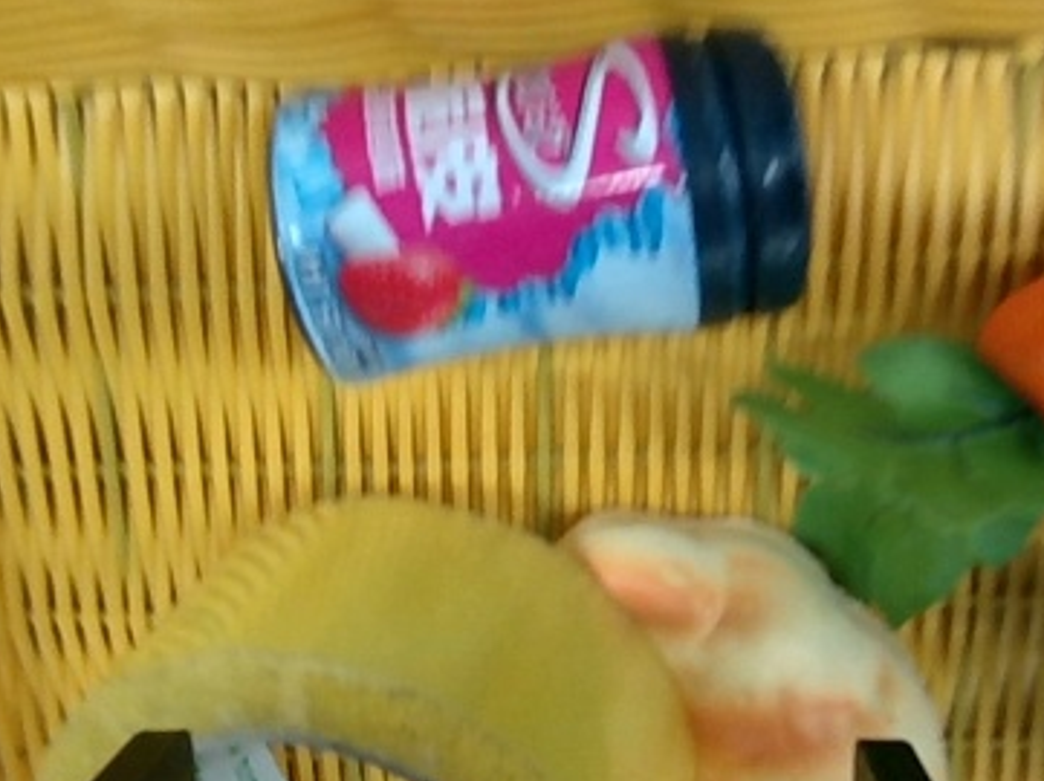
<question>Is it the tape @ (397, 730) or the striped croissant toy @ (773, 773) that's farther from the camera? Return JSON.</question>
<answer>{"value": "striped croissant toy"}</answer>
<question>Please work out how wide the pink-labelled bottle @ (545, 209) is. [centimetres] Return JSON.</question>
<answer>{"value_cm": 4.1}</answer>
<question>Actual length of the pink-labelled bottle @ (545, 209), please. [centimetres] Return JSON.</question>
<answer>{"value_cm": 7.8}</answer>
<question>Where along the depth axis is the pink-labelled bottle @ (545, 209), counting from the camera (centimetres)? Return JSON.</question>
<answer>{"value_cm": 16.4}</answer>
